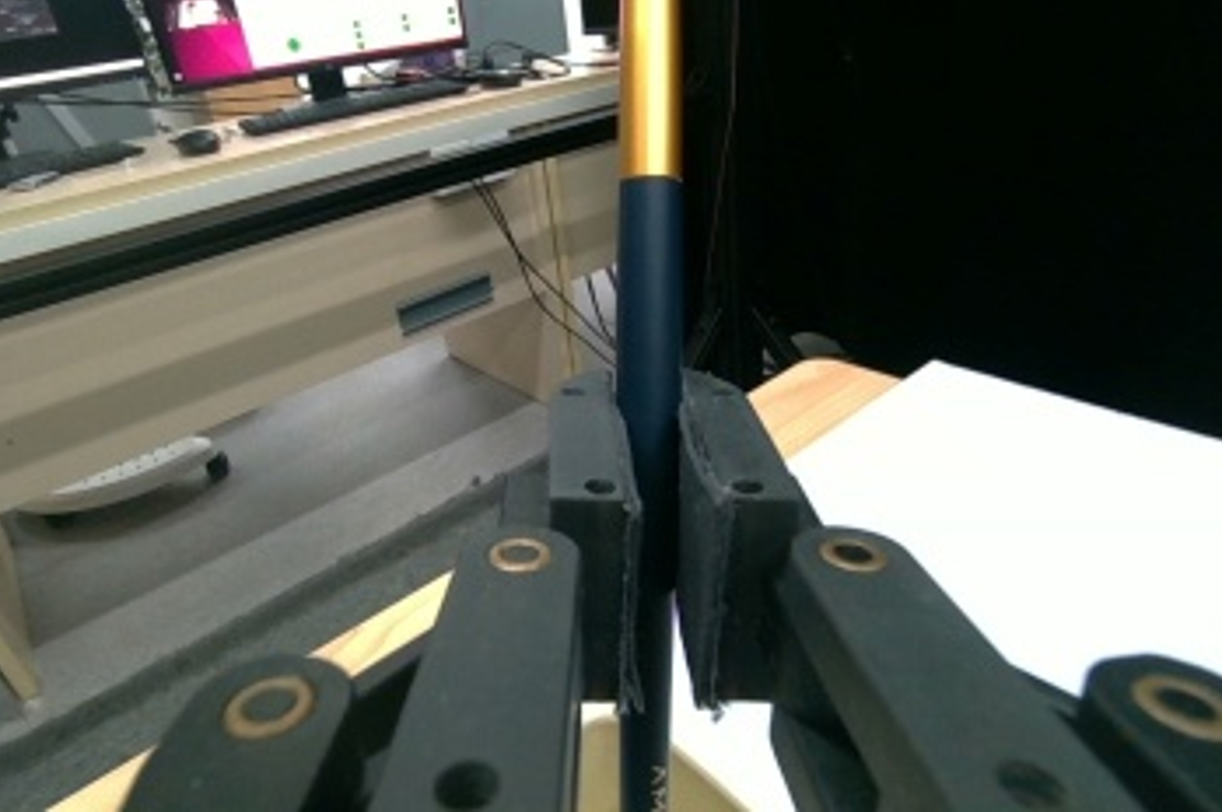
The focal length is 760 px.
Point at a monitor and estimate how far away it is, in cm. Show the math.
Location: (236, 26)
Opposite edges: (145, 36), (463, 36)
Span in the image = 463 - 145 = 318 px
Actual span ≈ 60.9 cm
Depth = focal length · actual span / span in the image = 760 · 60.9 / 318 = 145.5 cm
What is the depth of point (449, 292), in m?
1.487
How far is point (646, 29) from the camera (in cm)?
9.8
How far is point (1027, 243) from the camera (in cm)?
113.9
